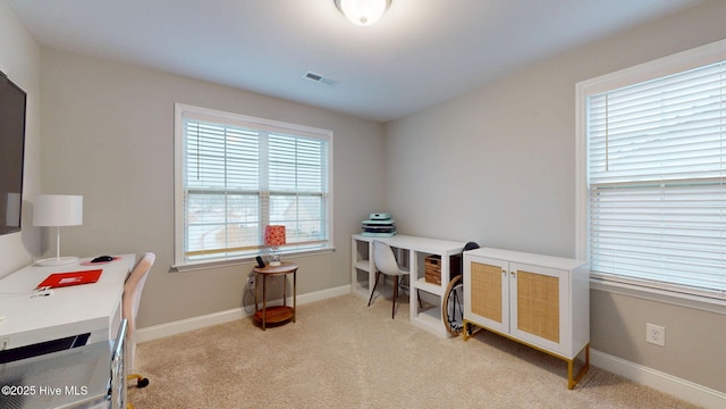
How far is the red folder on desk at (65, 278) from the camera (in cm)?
152.6
